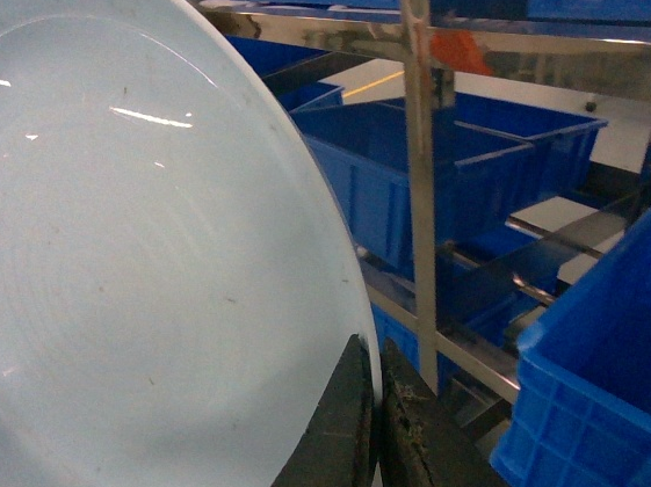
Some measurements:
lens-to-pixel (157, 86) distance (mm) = 104
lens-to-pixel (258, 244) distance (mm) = 103
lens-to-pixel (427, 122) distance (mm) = 493
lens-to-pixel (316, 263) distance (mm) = 98
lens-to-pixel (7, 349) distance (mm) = 162
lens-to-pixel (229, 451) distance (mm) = 128
